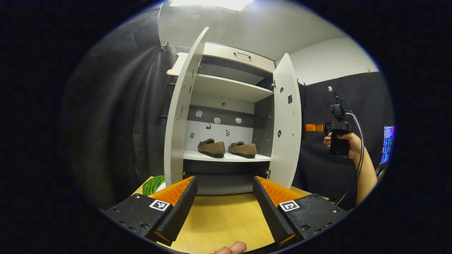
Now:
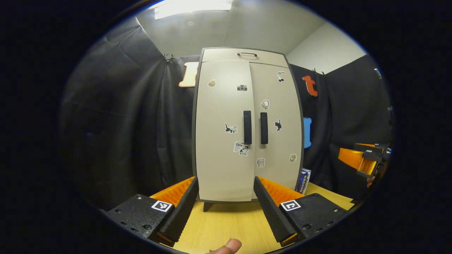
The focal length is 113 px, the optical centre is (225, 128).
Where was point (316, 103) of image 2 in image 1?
hidden
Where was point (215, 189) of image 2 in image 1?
hidden
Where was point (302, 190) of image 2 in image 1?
hidden
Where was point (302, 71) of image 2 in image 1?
hidden
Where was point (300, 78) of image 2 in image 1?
hidden
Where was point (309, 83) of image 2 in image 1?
hidden
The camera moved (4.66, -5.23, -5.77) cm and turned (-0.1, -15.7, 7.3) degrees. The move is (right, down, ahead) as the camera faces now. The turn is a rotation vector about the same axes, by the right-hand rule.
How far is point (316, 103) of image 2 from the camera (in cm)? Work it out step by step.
Same point in image 1: hidden, so can't triangulate
Estimated depth ~ 77.2 cm
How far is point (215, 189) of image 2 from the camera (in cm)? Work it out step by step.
Same point in image 1: hidden, so can't triangulate
Estimated depth ~ 43.2 cm
